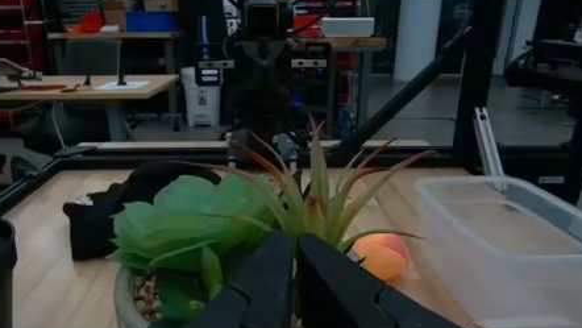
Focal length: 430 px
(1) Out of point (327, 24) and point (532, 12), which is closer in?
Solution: point (327, 24)
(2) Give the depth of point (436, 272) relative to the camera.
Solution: about 44.6 centimeters
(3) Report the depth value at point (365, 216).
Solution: about 58.6 centimeters
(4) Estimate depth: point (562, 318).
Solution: about 35.9 centimeters
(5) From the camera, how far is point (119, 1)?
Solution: about 489.5 centimeters
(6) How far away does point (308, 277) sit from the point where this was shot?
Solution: about 9.0 centimeters
